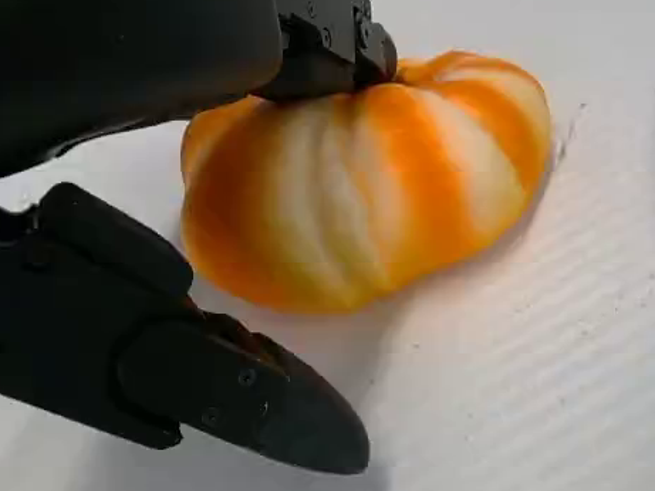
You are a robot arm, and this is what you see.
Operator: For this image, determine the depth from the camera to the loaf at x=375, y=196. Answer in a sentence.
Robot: In camera coordinates, the loaf at x=375, y=196 has a depth of 13.5 centimetres.
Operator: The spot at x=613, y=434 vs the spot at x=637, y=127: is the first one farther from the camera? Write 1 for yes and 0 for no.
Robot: 0
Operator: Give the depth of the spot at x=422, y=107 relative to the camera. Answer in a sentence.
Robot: Relative to the camera, the spot at x=422, y=107 sits at a depth of 14.1 centimetres.
